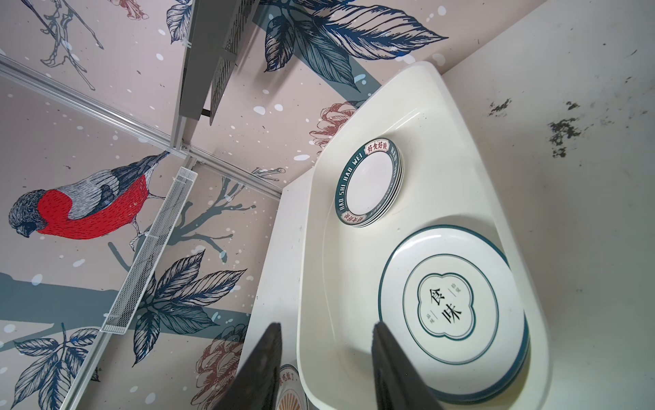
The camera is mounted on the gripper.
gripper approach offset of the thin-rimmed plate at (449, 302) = 13.8 centimeters
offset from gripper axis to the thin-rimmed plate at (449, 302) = Right by 15.4 centimeters, then down by 14.5 centimeters
